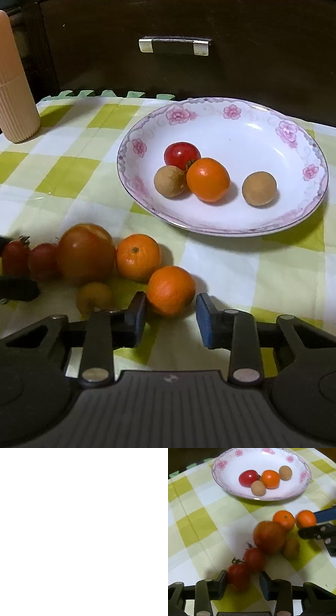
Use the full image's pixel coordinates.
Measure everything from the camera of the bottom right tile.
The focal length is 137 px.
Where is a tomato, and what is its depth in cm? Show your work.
Location: (238, 578)
Endpoints: (236, 590), (240, 563)
Apparent span = √((240 - 236)² + (590 - 563)²) = 27 px
Physical span ≈ 3.0 cm
Distance from the camera = focal length × physical span / apparent span = 137 × 3.0 / 27 = 15.2 cm
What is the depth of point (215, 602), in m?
0.155
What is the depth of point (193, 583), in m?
0.165
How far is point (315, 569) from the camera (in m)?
0.170
